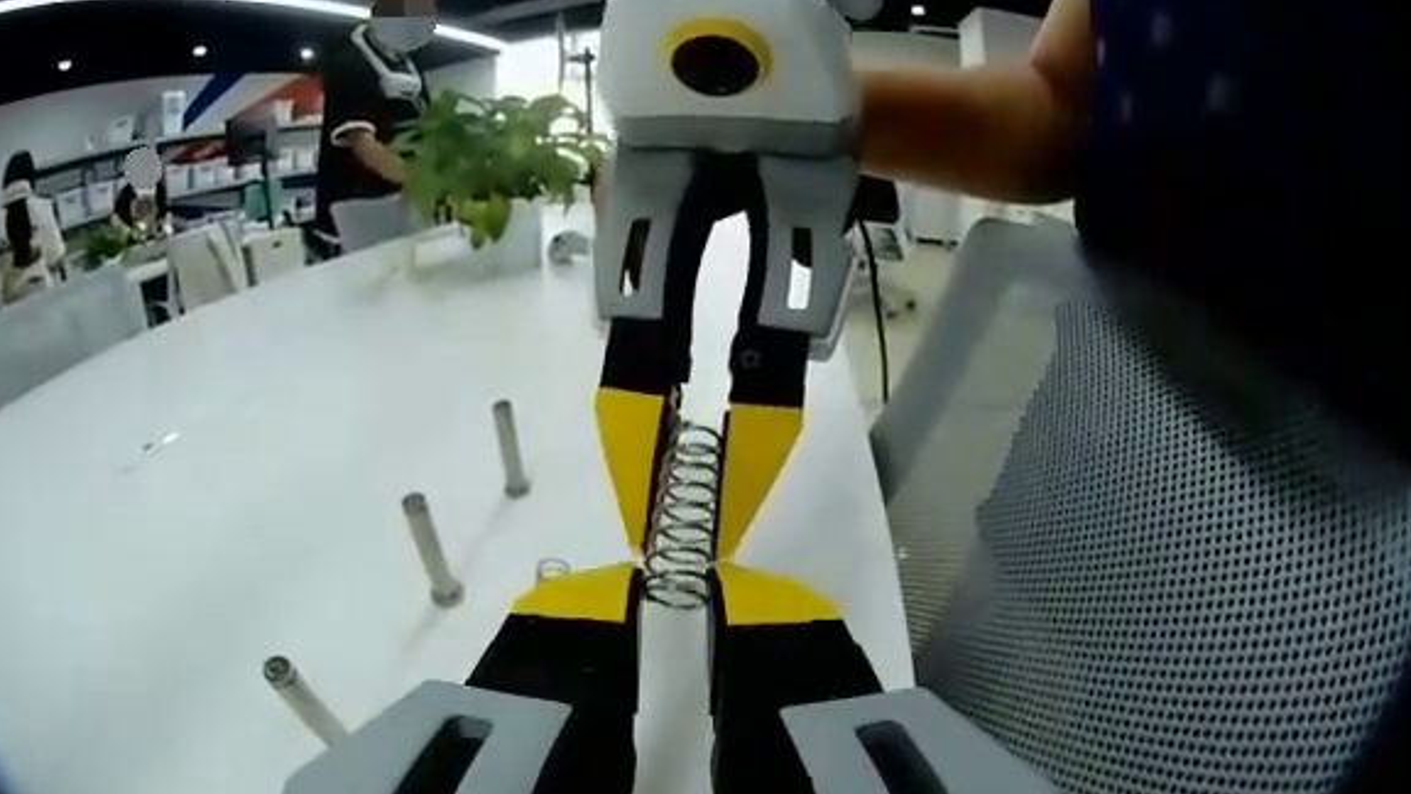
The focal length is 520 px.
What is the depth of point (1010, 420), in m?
0.217
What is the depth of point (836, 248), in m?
0.150
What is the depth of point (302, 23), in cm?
313.1
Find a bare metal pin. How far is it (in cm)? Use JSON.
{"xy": [442, 586], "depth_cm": 19.3}
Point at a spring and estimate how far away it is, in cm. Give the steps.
Pixel: (682, 540)
Edge pixels: (656, 508), (716, 518)
Size in the image = sqrt((716 - 656)^2 + (518 - 508)^2) = 61 px
True size: about 1.7 cm
Depth = focal length * true size / size in the image = 520 * 1.7 / 61 = 14.5 cm
